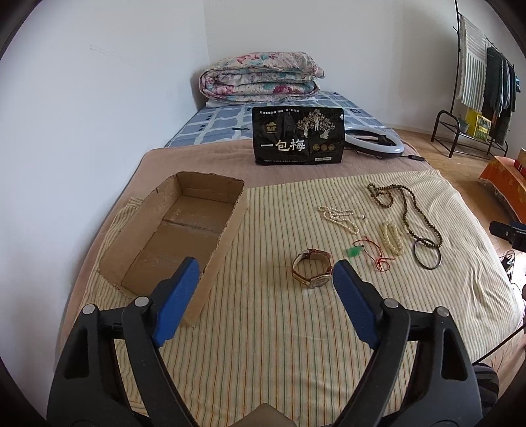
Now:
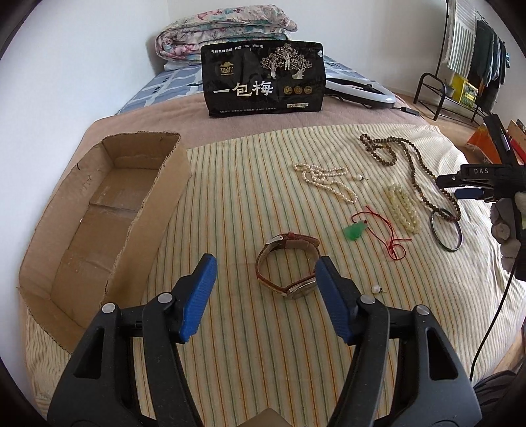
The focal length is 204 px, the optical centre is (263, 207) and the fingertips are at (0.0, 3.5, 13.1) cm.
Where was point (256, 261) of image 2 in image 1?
[292, 264]
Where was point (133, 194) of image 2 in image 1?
[204, 218]
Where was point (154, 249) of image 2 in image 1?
[224, 255]
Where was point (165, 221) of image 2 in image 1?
[232, 238]
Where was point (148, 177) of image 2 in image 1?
[215, 207]
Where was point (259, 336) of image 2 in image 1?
[290, 309]
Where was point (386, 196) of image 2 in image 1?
[380, 230]
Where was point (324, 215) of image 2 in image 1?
[335, 240]
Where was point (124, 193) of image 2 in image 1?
[196, 216]
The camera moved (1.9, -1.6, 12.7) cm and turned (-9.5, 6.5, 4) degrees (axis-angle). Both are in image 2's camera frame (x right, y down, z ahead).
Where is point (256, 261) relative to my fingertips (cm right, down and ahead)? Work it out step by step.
Match in image 1: (292, 264)
Lens distortion: small
Without the rotation = (292, 264) rotated by (9.5, -6.5, -4) degrees = (271, 227)
Parallax in y = 227 - 261 = -34 px
Pixels from centre = 227 - 207 = 20 px
Depth = (focal length * move down - pixels from centre * move ahead) / parallax = (204 * (-1.6) - 20 * 12.7) / (-34) = (-326.4 - 254) / (-34) = -580.4 / (-34) = 17.1 cm
Right of the camera = (x - centre x) * depth / focal length = (256 - 263) * 17.1 / 204 = -0.6 cm
Down from the camera = (y - centre y) * depth / focal length = (261 - 207) * 17.1 / 204 = 4.5 cm
Offset = (right, down, depth) - fingertips = (-0.6, 4.5, 17.1) - (0.0, 3.5, 13.1) = (-0.6, 1.0, 4.0) cm
Would the fingertips close on that exact spot? no
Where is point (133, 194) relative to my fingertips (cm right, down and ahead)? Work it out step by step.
Match in image 1: (204, 218)
Lens distortion: too large to triangulate
Depth: about 23.2 cm
Right of the camera: about -17.5 cm
Down from the camera: about -1.7 cm
Offset = (right, down, depth) - fingertips = (-17.5, -1.7, 23.2) - (0.0, 3.5, 13.1) = (-17.5, -5.2, 10.1) cm
Would the fingertips close on that exact spot? no
